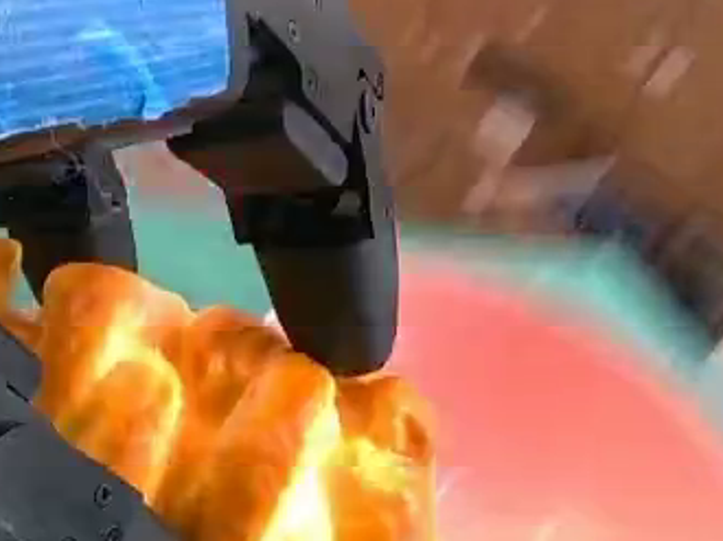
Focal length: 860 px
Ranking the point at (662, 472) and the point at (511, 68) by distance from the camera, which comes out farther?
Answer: The point at (511, 68)
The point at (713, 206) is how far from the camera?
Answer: Around 6.2 feet
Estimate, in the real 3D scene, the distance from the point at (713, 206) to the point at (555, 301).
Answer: Around 4.6 feet
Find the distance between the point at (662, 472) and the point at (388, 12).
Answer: Around 7.2 feet
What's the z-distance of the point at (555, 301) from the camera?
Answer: Around 2.0 feet
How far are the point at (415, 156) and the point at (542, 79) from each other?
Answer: Around 1.2 feet
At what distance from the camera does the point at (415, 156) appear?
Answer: Around 7.4 feet
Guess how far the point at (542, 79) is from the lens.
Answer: Around 6.9 feet
